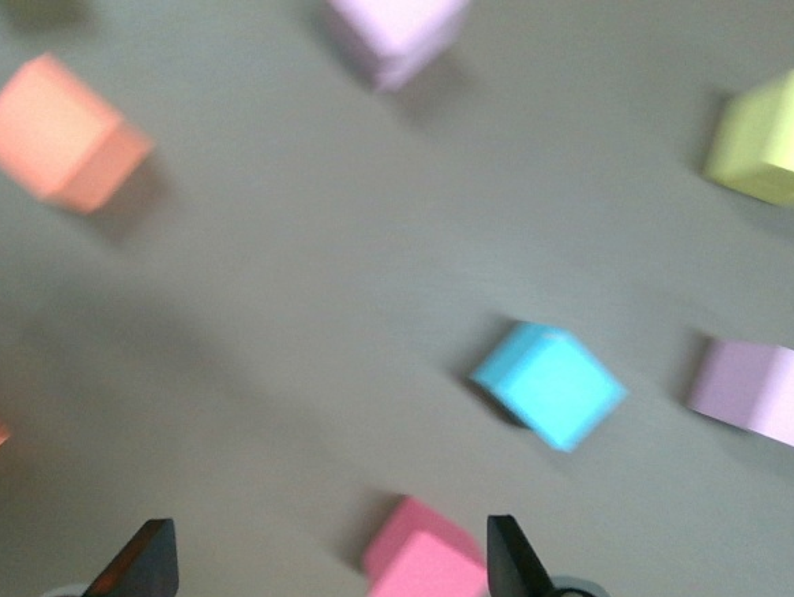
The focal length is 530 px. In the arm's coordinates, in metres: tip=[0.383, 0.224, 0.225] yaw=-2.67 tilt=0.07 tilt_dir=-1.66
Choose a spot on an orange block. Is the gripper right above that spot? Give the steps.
Orange block: pixel (51, 133)
Where the gripper would land: (338, 392)
Offset right in the image ~ -0.169 m
Offset up in the image ~ 0.172 m
Image right, in the arm's axes = (cos(yaw), sin(yaw)) = (cos(-2.67), sin(-2.67)) = (-0.891, -0.454)
Image up, in the arm's axes = (-sin(yaw), cos(yaw)) = (0.454, -0.891)
Move = offset right * image right + offset up * image up = -0.169 * (-0.891, -0.454) + 0.172 * (0.454, -0.891) = (0.229, -0.077) m
Target = tip + move = (0.383, 0.224) + (0.229, -0.077) = (0.612, 0.147) m
Distance to move = sqrt(0.229**2 + (-0.077)**2) = 0.242 m
Lined up (within 0.02 m)? 0.242 >= 0.02, so no
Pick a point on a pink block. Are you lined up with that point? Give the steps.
Pink block: pixel (423, 563)
Where the gripper would land: (338, 392)
Offset right in the image ~ 0.055 m
Offset up in the image ~ -0.103 m
Image right, in the arm's axes = (cos(yaw), sin(yaw)) = (cos(-2.67), sin(-2.67)) = (-0.891, -0.454)
Image up, in the arm's axes = (-sin(yaw), cos(yaw)) = (0.454, -0.891)
Move = offset right * image right + offset up * image up = 0.055 * (-0.891, -0.454) + (-0.103) * (0.454, -0.891) = (-0.096, 0.067) m
Target = tip + move = (0.383, 0.224) + (-0.096, 0.067) = (0.287, 0.291) m
Distance to move = sqrt((-0.096)**2 + 0.067**2) = 0.117 m
Lined up (within 0.02 m)? 0.117 >= 0.02, so no
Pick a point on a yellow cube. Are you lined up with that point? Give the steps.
Yellow cube: pixel (756, 149)
Where the gripper would land: (338, 392)
Offset right in the image ~ 0.292 m
Offset up in the image ~ 0.170 m
Image right, in the arm's axes = (cos(yaw), sin(yaw)) = (cos(-2.67), sin(-2.67)) = (-0.891, -0.454)
Image up, in the arm's axes = (-sin(yaw), cos(yaw)) = (0.454, -0.891)
Move = offset right * image right + offset up * image up = 0.292 * (-0.891, -0.454) + 0.170 * (0.454, -0.891) = (-0.183, -0.284) m
Target = tip + move = (0.383, 0.224) + (-0.183, -0.284) = (0.200, -0.060) m
Distance to move = sqrt((-0.183)**2 + (-0.284)**2) = 0.338 m
Lined up (within 0.02 m)? 0.338 >= 0.02, so no
